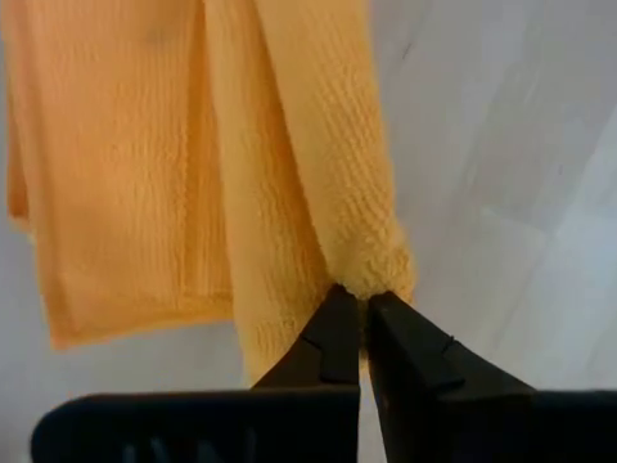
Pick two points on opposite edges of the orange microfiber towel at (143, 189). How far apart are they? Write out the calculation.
Actual size ≈ 10.2 cm
Edges: (8, 189), (392, 189)
Size in the image = 392 - 8 = 384 px
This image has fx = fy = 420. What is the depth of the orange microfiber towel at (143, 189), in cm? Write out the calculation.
Distance from the camera = focal length × actual size / size in the image = 420 × 10.2 / 384 = 11.2 cm
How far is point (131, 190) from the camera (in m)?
0.114
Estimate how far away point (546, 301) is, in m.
0.161
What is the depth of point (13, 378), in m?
0.123
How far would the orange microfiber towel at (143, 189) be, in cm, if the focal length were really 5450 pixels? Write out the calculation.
Distance from the camera = focal length × actual size / size in the image = 5450 × 10.2 / 384 = 144.8 cm
